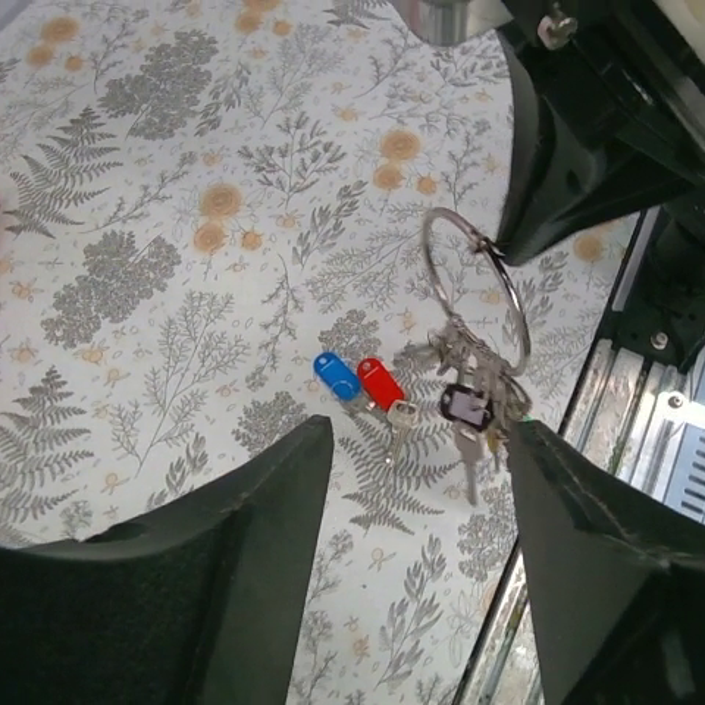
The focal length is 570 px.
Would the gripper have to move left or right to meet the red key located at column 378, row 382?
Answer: left
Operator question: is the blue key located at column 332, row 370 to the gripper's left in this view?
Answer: yep
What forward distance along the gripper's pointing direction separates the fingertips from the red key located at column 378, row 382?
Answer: 20.2 cm
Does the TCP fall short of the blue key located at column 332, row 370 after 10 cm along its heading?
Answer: yep
